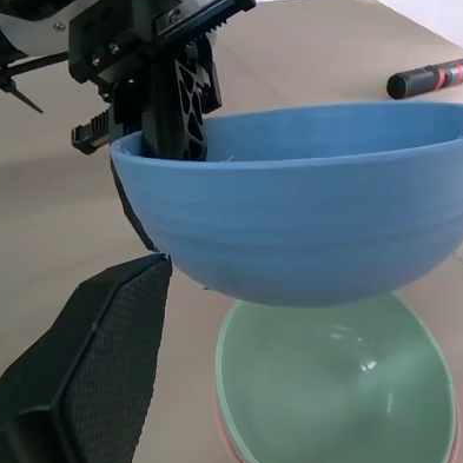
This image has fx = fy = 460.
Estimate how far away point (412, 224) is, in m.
0.117
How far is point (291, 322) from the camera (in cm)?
29.8
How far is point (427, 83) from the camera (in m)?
0.596
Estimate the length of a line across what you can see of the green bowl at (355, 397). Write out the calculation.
True size: about 12.8 cm
Edge pixels: (218, 404), (452, 393)
Apparent size = sqrt((452 - 218)^2 + (404 - 393)^2) = 234 px
